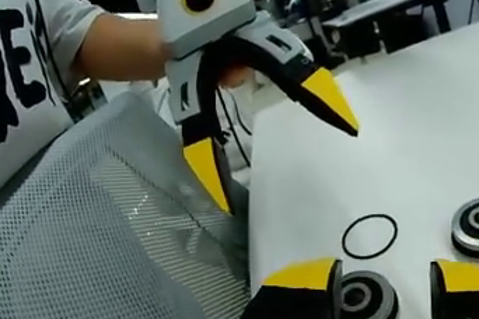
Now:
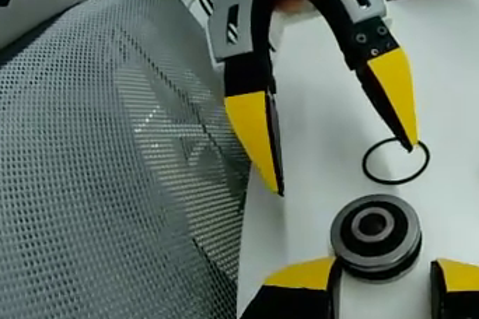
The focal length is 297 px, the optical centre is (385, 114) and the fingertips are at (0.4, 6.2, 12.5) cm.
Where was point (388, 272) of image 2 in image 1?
out of view
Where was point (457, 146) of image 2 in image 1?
[419, 213]
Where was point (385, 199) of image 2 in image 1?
[363, 274]
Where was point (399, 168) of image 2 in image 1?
[373, 243]
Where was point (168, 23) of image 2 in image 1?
[147, 132]
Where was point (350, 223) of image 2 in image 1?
[337, 296]
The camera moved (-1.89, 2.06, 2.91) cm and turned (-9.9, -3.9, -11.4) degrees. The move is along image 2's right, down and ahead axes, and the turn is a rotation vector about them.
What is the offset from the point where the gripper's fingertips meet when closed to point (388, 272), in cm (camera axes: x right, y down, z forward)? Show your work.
Same point in image 1: out of view, so can't triangulate
Depth by eye ≈ 11.4 cm
Right of the camera ≈ 0.2 cm
Down from the camera ≈ 6.8 cm
Offset = (right, down, depth) − fingertips = (0.2, 6.8, 11.4) − (0.4, 6.2, 12.5) = (-0.2, 0.6, -1.1) cm
Would the fingertips close on that exact spot? yes
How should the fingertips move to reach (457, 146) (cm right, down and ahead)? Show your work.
Same point in image 1: (419, 213)
Lens distortion: small
Corrected for the turn = (419, 213) rotated by (9.9, 3.9, 11.4) degrees = (423, 166)
Parallax in x = 423 − 457 = -34 px
Pixels from centre = 423 − 385 = 38 px
Depth = (focal length × move right − pixels from centre × move ahead) ÷ parallax = (297 × (-1.89) − 38 × 2.91) ÷ (-34) = (-561.33 − 110.58) ÷ (-34) = -671.91 ÷ (-34) = 19.8 cm
Right of the camera = (x − centre x) × depth ÷ focal length = (457 − 385) × 19.8 ÷ 297 = 4.8 cm
Down from the camera = (y − centre y) × depth ÷ focal length = (146 − 114) × 19.8 ÷ 297 = 2.1 cm
Offset = (right, down, depth) − fingertips = (4.8, 2.1, 19.8) − (0.4, 6.2, 12.5) = (4.4, -4.1, 7.3) cm
Would the fingertips close on that exact spot? no
